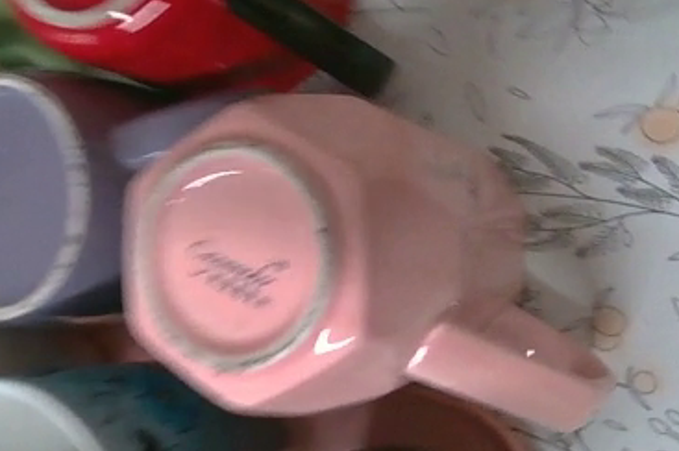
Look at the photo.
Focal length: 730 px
Query: True or false: from the camera, it is false that the handle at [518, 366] is left of the pink mug?
1) true
2) false
Result: 1
Query: After img = np.flipud(img), which side of the pink mug is the handle on, left or right?
1) left
2) right
Result: 2
